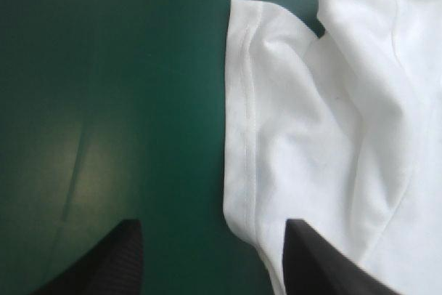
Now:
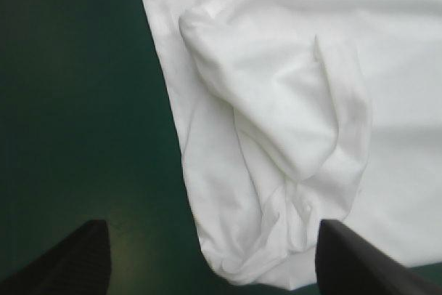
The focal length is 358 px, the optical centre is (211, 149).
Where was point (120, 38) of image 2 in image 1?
out of view
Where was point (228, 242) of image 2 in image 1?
hidden
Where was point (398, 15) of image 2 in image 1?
out of view
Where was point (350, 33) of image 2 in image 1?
out of view
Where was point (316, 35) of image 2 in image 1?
out of view
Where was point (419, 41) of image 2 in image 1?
out of view
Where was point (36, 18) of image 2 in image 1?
out of view
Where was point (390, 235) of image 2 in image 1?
out of view
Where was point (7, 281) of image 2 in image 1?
on the gripper
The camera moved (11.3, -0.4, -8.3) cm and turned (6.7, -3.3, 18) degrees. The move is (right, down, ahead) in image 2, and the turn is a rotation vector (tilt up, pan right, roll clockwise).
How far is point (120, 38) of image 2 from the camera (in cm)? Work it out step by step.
In image 1: out of view, so can't triangulate
Depth ≈ 33.9 cm
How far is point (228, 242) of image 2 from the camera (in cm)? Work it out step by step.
In image 1: hidden, so can't triangulate
Depth ≈ 30.6 cm
